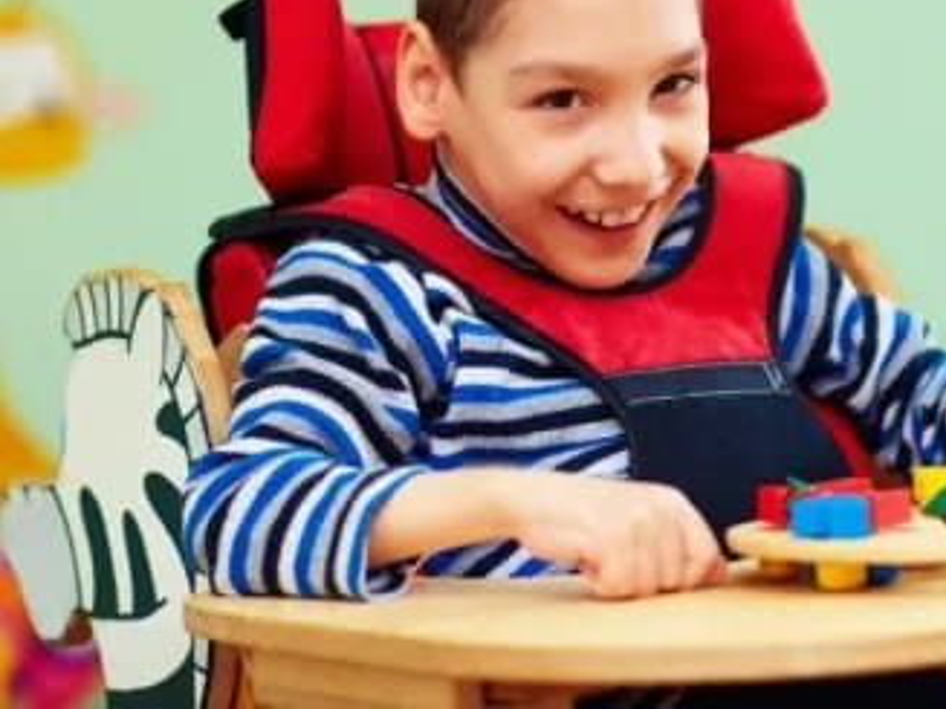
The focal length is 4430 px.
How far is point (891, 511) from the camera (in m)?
1.980
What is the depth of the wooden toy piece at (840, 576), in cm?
195.5
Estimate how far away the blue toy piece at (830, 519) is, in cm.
194.8
